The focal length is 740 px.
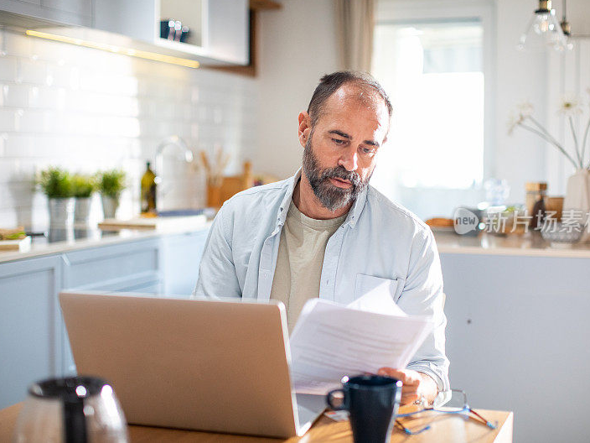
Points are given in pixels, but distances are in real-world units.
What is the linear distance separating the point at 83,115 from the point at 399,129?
248 cm

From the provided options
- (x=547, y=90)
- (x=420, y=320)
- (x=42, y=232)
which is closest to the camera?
(x=420, y=320)

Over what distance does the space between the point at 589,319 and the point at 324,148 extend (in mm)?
1648

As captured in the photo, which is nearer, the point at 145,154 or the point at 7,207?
the point at 7,207

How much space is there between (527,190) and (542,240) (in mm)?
308

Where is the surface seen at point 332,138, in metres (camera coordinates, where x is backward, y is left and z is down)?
(-1.77, -0.09, -0.20)

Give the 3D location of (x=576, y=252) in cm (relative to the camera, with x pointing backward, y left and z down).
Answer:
(-288, -109, 12)

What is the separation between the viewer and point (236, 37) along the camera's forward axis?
15.4 feet

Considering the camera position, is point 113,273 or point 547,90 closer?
point 113,273

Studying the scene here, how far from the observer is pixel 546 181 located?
5.06 m

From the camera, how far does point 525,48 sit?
3.43m

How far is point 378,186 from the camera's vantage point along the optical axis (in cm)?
554

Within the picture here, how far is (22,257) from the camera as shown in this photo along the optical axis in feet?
8.86

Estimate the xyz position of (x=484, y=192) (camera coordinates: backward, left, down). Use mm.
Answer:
(-5389, -1380, -210)

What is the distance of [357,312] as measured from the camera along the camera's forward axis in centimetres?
108

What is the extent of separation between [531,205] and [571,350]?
750 millimetres

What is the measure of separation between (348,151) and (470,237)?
169 cm

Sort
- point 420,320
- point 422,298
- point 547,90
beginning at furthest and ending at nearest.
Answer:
1. point 547,90
2. point 422,298
3. point 420,320

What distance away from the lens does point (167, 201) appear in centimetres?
474

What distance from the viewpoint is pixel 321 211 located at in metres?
1.85

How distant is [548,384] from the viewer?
2.95 metres

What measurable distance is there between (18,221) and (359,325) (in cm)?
273
